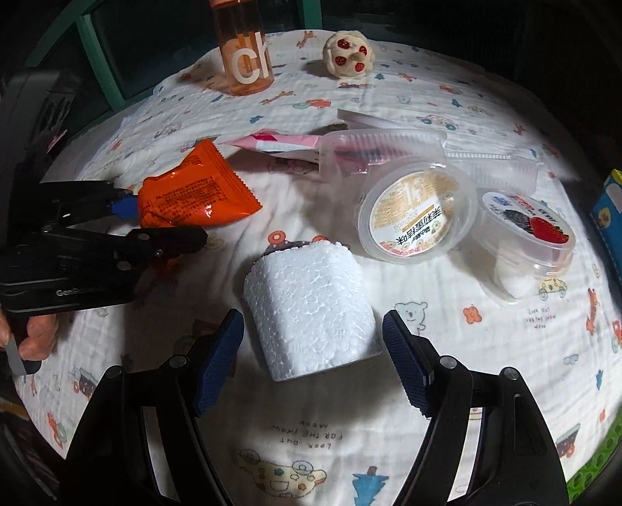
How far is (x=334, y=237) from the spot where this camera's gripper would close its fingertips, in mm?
54

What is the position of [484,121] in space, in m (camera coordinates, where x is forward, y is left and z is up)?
(0.233, -0.239, 0.180)

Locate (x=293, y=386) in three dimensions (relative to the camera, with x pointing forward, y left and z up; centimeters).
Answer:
(11.0, 1.0, -7.0)

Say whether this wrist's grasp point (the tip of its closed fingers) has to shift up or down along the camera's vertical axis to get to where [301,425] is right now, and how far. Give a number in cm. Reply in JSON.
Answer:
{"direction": "down", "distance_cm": 5.1}

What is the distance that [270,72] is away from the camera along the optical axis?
291mm

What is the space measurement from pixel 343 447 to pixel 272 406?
0.140 ft

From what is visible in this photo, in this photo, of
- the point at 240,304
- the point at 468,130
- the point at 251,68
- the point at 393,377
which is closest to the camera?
the point at 393,377

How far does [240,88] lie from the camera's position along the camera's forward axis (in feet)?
0.95

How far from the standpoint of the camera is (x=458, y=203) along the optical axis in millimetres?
115

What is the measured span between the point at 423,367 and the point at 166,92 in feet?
2.16

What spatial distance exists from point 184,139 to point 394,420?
346 millimetres

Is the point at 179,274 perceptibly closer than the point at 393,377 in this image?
No

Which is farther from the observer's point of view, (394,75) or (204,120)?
(394,75)

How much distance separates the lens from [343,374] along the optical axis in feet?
0.36

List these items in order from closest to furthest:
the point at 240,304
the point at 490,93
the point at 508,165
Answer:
the point at 240,304 → the point at 508,165 → the point at 490,93

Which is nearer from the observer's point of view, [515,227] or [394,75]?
[515,227]

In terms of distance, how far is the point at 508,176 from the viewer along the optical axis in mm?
176

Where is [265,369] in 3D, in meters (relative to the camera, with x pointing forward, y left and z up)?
(0.115, 0.025, -0.063)

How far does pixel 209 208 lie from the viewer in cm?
14.3

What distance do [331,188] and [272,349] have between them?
0.12m

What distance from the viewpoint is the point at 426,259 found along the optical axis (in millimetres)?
139

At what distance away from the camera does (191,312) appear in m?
0.13

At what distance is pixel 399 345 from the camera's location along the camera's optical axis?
0.09 metres

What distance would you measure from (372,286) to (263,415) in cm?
9.5

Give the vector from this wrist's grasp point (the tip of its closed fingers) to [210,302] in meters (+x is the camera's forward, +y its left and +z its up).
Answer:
(0.008, 0.064, 0.005)

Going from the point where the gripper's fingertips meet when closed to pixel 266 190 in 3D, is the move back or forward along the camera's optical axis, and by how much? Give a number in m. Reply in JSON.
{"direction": "forward", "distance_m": 0.053}

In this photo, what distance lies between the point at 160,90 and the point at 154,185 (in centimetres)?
53.8
